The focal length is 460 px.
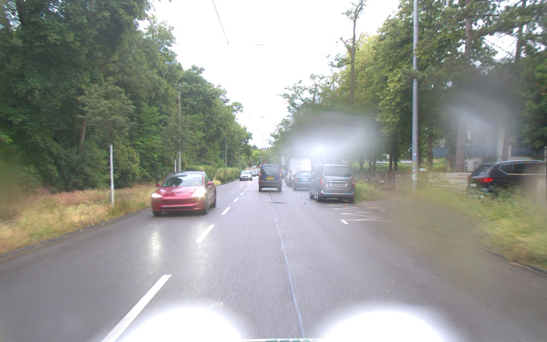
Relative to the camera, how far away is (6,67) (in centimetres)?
2219

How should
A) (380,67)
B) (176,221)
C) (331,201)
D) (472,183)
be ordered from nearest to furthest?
(176,221), (472,183), (331,201), (380,67)

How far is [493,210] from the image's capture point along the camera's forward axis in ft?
34.2

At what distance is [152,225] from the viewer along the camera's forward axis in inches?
497

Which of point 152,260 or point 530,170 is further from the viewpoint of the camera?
point 530,170

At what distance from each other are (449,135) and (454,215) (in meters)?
14.3

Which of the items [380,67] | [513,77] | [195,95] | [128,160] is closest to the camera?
[513,77]

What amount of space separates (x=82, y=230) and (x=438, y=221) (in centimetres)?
931

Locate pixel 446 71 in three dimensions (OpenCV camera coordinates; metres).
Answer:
(8.07, -4.40, 22.04)

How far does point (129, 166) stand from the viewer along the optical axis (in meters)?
35.6

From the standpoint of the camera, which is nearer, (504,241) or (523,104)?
(504,241)

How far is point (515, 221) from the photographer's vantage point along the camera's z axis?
8.75 m

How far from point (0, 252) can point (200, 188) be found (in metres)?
8.25

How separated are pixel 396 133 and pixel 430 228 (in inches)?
639

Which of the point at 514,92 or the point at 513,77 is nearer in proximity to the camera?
the point at 514,92

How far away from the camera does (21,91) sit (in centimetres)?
2137

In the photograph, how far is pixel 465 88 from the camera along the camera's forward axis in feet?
66.6

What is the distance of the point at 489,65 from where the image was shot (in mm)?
26570

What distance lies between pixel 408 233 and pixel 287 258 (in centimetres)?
464

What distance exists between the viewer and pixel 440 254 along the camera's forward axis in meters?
8.59

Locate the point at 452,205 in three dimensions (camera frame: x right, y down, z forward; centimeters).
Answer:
(489, 99, 1289)

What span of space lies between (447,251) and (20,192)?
17.8m

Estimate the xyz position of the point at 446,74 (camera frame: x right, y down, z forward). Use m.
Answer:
(7.21, -3.84, 19.74)
